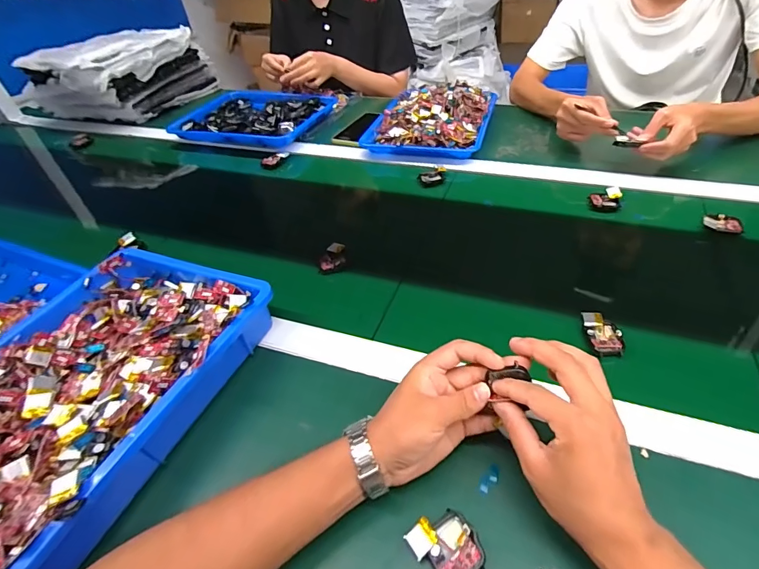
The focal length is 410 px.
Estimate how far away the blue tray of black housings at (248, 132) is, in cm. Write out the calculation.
Edges: (166, 130), (335, 98)
Physical span: about 39.7 cm
Span in the image = sqrt((335 - 166)^2 + (130 - 98)^2) = 172 px
Distance = focal length * physical span / span in the image = 410 * 39.7 / 172 = 94.6 cm
